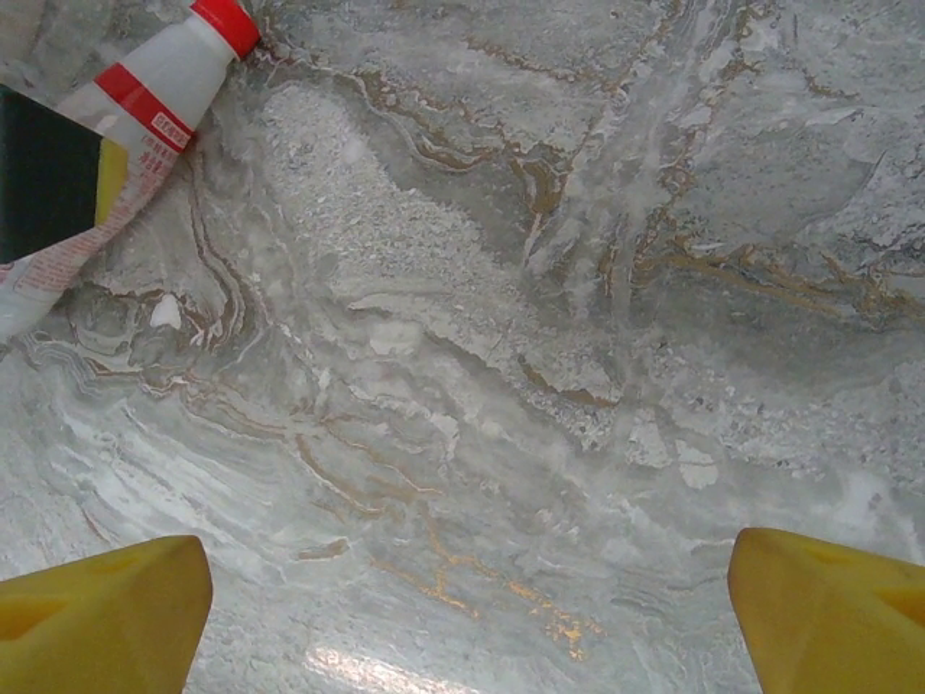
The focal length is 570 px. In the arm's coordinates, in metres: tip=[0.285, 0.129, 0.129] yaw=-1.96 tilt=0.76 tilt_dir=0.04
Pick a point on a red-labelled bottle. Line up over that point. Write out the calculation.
Red-labelled bottle: pixel (138, 109)
Going straight down, the gripper lands at: (589, 517)
Offset right in the image ≈ -0.187 m
Offset up in the image ≈ 0.183 m
Image right, in the arm's axes = (cos(yaw), sin(yaw)) = (cos(-1.96), sin(-1.96)) = (-0.379, -0.925)
Image up, in the arm's axes = (-sin(yaw), cos(yaw)) = (0.925, -0.379)
Move = offset right · image right + offset up · image up = -0.187 · (-0.379, -0.925) + 0.183 · (0.925, -0.379) = (0.240, 0.104) m
Target = tip + move = (0.285, 0.129) + (0.240, 0.104) = (0.525, 0.233) m
Length of the move = √(0.240² + 0.104²) = 0.262 m
Already lined up (within 0.02 m)? 0.262 ≥ 0.02, so no
